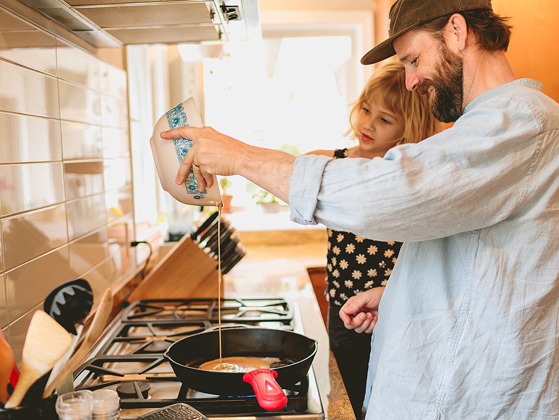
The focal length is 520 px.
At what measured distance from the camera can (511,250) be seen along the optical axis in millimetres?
754

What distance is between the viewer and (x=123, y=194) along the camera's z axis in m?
1.80

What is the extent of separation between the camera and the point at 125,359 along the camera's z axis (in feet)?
3.66

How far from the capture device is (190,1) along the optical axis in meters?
1.06

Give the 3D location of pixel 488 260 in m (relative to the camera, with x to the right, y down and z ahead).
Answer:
(0.31, 0.07, 0.76)

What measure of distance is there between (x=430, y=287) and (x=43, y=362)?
56cm

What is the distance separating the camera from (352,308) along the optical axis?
1.13m

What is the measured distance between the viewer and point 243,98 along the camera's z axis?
315 centimetres

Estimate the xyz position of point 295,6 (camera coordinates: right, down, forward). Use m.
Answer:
(0.09, -1.17, 2.99)

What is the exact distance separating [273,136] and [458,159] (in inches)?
100

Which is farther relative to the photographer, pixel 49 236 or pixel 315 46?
pixel 315 46

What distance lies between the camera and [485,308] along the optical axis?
77 cm

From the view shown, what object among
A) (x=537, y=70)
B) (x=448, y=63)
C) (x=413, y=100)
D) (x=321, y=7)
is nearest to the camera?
(x=448, y=63)

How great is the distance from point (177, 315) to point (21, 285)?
567mm

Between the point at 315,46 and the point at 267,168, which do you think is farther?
the point at 315,46

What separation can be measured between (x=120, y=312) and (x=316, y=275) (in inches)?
38.3

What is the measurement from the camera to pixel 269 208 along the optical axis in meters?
3.26

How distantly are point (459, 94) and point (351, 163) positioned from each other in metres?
0.30

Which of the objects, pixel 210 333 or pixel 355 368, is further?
pixel 355 368

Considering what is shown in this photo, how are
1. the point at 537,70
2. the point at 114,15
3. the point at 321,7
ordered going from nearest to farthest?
the point at 114,15 < the point at 537,70 < the point at 321,7

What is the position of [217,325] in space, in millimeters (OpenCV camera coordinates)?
(-163, 302, 1355)

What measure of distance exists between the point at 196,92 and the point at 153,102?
0.37m

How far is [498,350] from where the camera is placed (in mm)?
773
